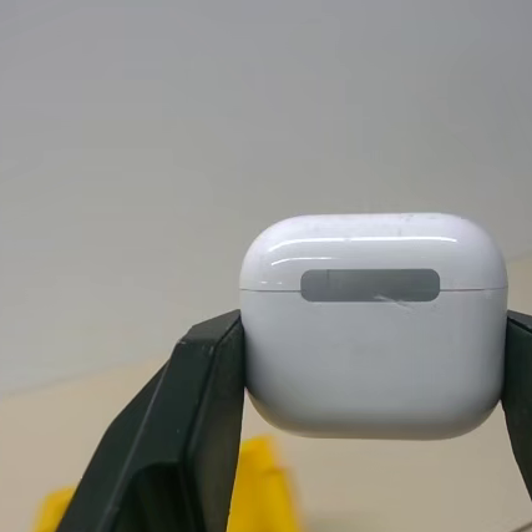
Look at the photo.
Give me the width of the white case, please.
~4.7 cm
How far away does the white case sit from the point where this was shot?
~8.7 cm
